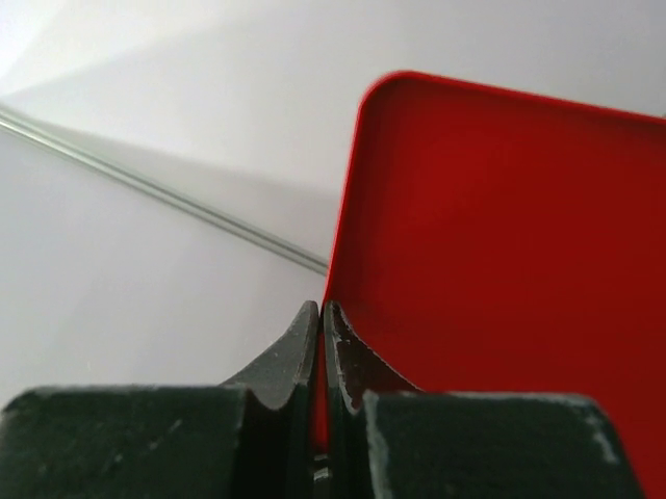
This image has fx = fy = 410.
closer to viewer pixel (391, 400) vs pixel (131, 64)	pixel (391, 400)
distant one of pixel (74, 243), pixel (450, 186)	pixel (74, 243)
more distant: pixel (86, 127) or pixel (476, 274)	pixel (86, 127)
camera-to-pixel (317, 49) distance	532 mm
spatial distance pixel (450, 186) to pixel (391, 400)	124 mm
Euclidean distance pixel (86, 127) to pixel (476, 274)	871 mm
